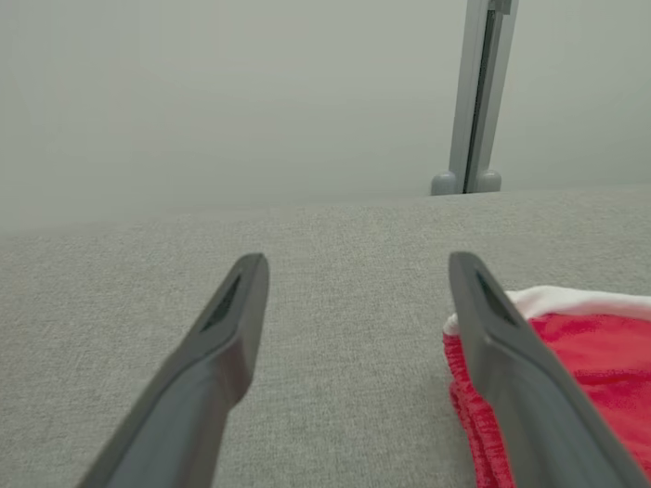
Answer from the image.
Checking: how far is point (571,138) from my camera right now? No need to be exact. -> ~69 cm
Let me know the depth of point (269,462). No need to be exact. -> ~19 cm
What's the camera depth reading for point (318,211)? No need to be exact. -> ~38 cm
